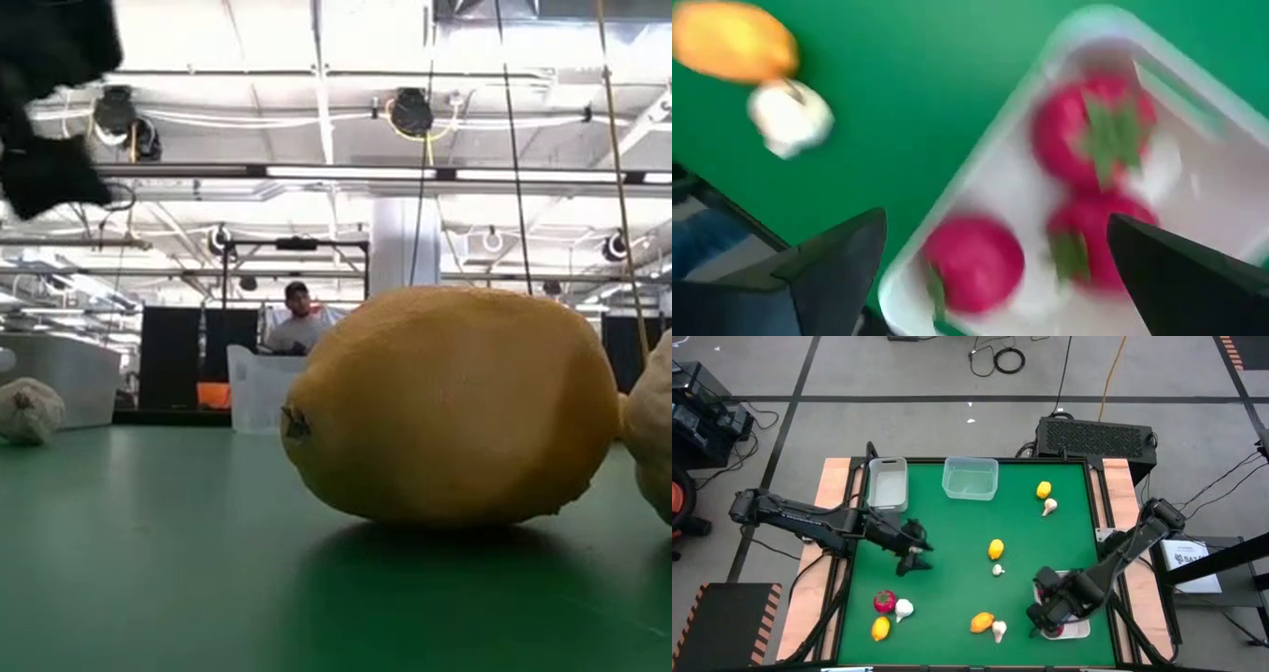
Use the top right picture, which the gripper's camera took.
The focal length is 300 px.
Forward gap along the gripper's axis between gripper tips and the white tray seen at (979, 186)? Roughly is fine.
5 in
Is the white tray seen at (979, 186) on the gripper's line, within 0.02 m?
no
